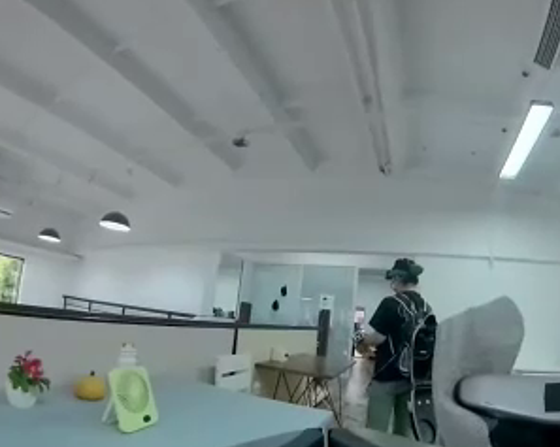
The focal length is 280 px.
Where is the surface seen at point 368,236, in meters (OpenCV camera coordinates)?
(1.264, 0.165, 3.957)

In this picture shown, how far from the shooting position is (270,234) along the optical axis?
15.344 feet

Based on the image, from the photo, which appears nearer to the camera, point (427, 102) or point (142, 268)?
point (427, 102)

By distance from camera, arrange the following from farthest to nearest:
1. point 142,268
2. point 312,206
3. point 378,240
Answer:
point 142,268 → point 312,206 → point 378,240

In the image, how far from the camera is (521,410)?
0.111 metres

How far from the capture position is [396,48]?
2324mm

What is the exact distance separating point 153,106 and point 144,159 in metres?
1.342

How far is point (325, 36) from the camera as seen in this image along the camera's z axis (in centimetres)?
253.1

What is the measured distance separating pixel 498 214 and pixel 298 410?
3877mm

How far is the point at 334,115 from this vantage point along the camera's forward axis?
358.8cm

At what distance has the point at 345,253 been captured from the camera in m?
4.063

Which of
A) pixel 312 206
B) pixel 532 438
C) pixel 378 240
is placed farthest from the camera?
pixel 312 206

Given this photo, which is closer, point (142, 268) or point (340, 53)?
point (340, 53)

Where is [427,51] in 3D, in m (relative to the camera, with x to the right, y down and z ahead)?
(1.254, -1.619, 2.275)

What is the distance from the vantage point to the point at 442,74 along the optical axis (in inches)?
95.97

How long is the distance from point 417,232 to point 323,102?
2.110 metres

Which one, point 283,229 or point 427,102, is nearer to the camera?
point 427,102

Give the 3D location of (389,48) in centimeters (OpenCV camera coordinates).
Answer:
(88.9, -156.9, 226.8)

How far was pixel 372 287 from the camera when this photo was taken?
5.219m

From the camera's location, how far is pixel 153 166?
5.077 m

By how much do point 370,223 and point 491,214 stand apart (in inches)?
67.96

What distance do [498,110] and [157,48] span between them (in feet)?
12.124

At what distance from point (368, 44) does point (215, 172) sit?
3.636 m
